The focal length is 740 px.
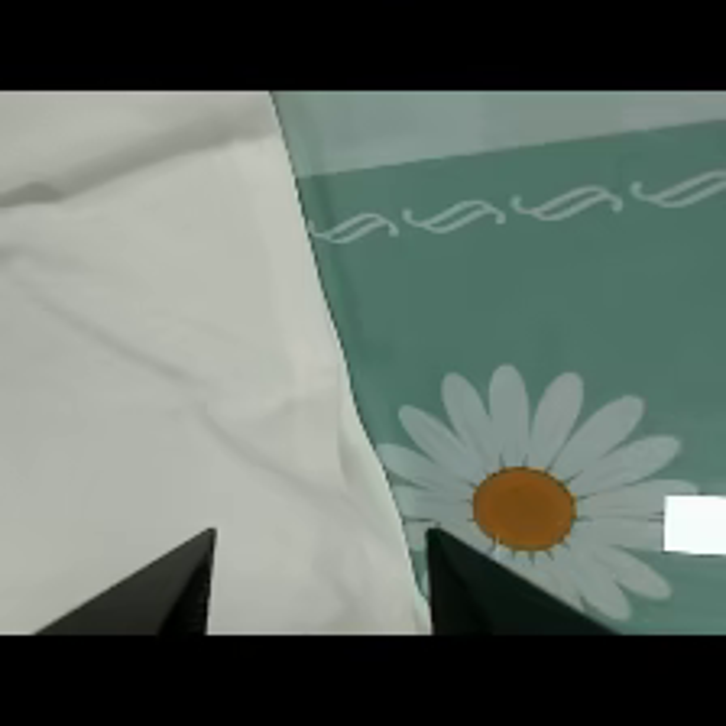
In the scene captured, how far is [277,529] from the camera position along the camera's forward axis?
0.339 metres

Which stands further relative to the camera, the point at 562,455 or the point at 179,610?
the point at 562,455

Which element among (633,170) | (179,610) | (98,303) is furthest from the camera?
(98,303)

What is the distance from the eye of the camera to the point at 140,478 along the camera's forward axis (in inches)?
13.76

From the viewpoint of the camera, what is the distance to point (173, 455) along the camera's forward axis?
33.7 centimetres

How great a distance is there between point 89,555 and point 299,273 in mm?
203

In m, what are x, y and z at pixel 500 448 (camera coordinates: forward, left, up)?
(0.285, -0.071, -0.017)

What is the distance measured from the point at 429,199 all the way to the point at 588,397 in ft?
0.295

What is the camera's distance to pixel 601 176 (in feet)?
0.753

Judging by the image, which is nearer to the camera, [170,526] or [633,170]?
[633,170]

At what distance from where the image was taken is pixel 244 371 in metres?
0.304

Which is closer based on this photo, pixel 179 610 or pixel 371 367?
pixel 179 610

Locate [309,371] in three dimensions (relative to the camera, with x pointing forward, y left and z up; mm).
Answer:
(294, 2, 13)

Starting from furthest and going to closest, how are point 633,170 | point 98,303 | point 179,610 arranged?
point 98,303, point 633,170, point 179,610

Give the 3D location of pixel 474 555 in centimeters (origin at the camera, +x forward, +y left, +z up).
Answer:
(17.3, -3.7, -3.5)

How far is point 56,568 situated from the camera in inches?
15.69

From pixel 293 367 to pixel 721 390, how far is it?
0.499 feet

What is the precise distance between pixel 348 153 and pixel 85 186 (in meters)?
0.105

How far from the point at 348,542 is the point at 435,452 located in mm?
64

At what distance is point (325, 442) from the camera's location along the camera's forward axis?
307mm

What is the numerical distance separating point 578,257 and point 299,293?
0.324 feet

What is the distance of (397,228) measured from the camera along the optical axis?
25.6 cm

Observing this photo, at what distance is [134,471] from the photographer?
1.146ft
